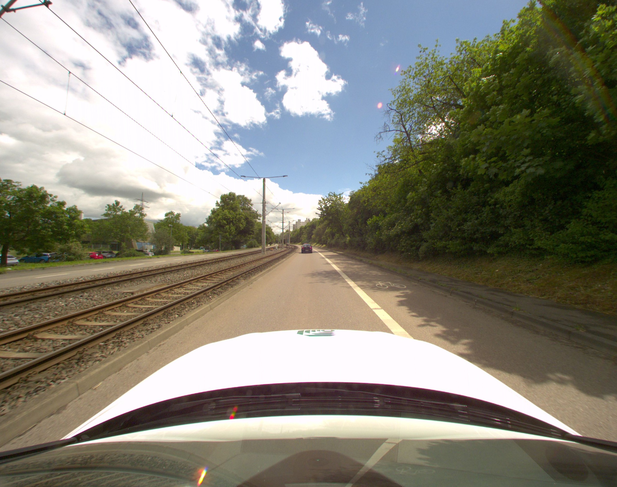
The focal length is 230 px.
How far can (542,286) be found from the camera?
19.0 ft

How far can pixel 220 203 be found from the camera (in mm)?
52817

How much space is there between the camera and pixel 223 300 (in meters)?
6.24

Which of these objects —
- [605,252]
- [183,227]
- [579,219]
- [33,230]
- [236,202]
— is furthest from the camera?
[183,227]

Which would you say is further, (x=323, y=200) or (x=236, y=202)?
(x=236, y=202)

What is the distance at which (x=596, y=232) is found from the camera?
229 inches

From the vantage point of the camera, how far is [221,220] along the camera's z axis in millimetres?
48363

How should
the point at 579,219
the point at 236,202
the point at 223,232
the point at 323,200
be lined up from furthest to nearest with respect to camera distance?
1. the point at 236,202
2. the point at 223,232
3. the point at 323,200
4. the point at 579,219

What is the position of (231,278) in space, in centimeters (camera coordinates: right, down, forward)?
(-395, 173, 1120)

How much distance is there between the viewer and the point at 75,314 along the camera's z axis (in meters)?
4.87

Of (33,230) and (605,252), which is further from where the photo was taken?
(33,230)

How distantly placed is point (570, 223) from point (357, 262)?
42.6ft

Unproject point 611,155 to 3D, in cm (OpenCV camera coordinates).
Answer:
(793, -228, 613)

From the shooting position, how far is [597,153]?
20.2 feet

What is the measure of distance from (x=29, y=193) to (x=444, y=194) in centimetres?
2990

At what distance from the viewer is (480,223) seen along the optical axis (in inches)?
348

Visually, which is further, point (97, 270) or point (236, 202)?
point (236, 202)

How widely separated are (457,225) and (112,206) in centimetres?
5956

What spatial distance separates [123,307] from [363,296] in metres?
6.36

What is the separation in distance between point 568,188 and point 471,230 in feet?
9.43

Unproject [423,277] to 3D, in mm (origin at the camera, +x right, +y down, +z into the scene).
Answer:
(4133, 1322, 8623)

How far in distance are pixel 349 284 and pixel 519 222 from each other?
5.86 m

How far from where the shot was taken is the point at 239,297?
22.0 feet
